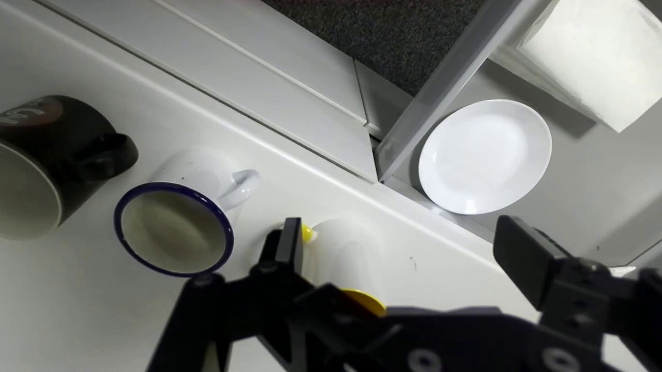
distance from the cup at pixel (346, 253) to the point at (462, 320):
24.2 cm.
distance from the point at (306, 214) to the point at (49, 264):
30.2 cm.
distance from the point at (190, 205) to the point at (179, 347):
29.6 cm.
distance from the point at (170, 30) to the point at (138, 298):
32.7 cm.
the cup at pixel (346, 253) camera depth:
32.5 cm.
the point at (49, 264) camera depth:
40.2 cm.
closest to lens, the point at (190, 205) or the point at (462, 320):
The point at (462, 320).
farthest of the point at (306, 214) and the point at (170, 30):
The point at (170, 30).
